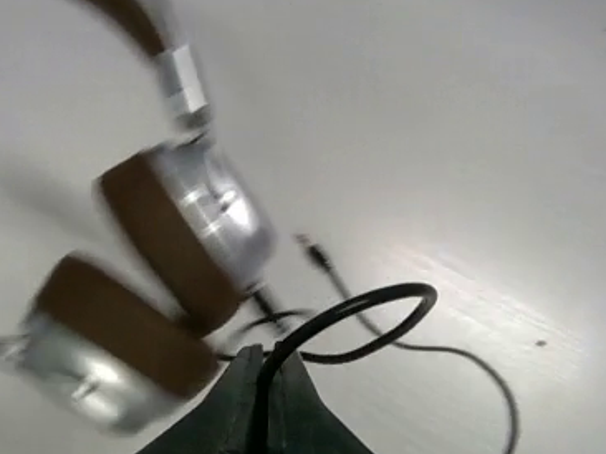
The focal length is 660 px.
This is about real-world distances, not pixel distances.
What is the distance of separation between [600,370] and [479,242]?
11.6 centimetres

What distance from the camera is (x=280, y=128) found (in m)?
0.47

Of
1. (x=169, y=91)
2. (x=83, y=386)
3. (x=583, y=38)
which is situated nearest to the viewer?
(x=83, y=386)

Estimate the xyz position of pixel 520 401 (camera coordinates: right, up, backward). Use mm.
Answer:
(142, -114, -421)

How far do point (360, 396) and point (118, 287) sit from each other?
239 mm

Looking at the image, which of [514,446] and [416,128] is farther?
[416,128]

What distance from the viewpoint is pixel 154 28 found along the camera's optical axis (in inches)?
10.14

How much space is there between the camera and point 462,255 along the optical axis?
0.45m

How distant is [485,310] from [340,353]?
10.2cm

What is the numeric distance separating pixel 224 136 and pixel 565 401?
0.954 ft

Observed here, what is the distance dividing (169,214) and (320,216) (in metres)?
0.23

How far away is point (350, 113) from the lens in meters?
0.47

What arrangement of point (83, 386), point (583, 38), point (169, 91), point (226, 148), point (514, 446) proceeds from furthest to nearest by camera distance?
1. point (583, 38)
2. point (226, 148)
3. point (514, 446)
4. point (169, 91)
5. point (83, 386)

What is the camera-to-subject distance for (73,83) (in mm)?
470

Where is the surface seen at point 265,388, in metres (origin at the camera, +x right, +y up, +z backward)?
(-0.007, -0.028, -0.113)

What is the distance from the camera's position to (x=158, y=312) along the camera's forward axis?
0.731 feet

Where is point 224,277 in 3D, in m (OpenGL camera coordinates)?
(-0.027, -0.018, -0.226)

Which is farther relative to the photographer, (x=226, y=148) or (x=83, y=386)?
(x=226, y=148)

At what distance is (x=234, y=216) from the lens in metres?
0.23

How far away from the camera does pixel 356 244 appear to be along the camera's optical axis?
446mm

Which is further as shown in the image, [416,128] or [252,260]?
[416,128]

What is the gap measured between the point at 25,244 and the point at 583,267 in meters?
0.38

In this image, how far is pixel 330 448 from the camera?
0.280 ft
